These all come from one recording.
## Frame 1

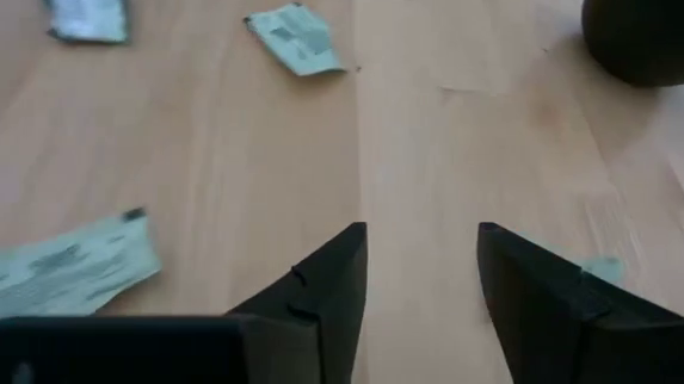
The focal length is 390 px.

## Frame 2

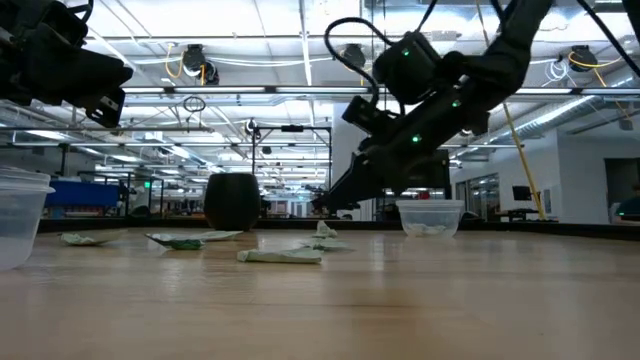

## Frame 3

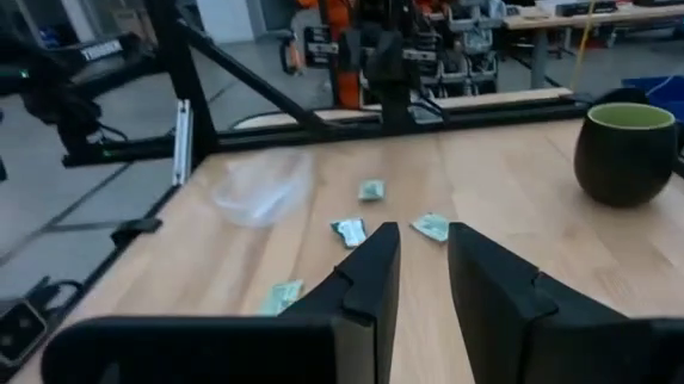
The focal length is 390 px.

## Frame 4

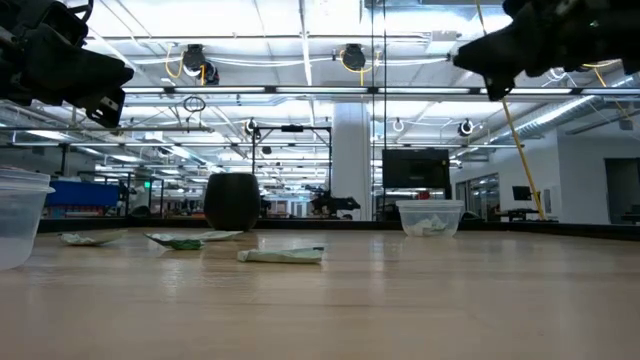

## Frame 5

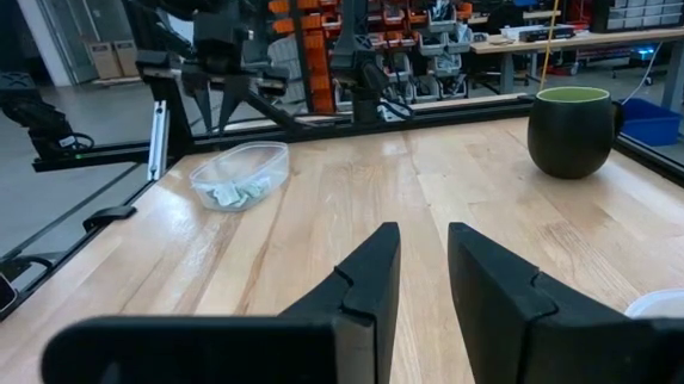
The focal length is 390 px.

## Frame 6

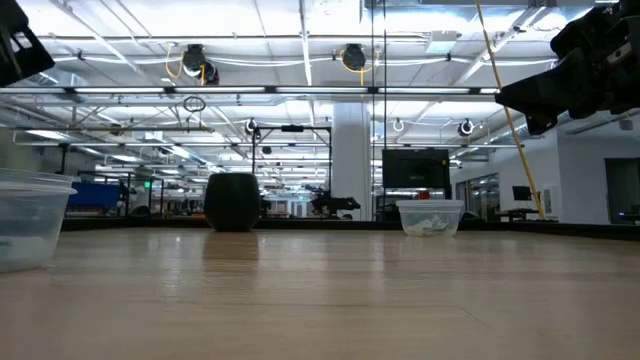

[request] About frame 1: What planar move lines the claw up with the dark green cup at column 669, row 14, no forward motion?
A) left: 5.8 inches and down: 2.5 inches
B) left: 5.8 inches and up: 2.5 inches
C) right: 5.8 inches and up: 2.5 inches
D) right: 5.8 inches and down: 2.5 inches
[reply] C
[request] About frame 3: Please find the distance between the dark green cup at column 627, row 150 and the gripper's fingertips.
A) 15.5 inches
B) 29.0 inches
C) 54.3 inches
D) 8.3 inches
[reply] A
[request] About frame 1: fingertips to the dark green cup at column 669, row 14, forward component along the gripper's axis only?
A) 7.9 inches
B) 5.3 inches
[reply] B
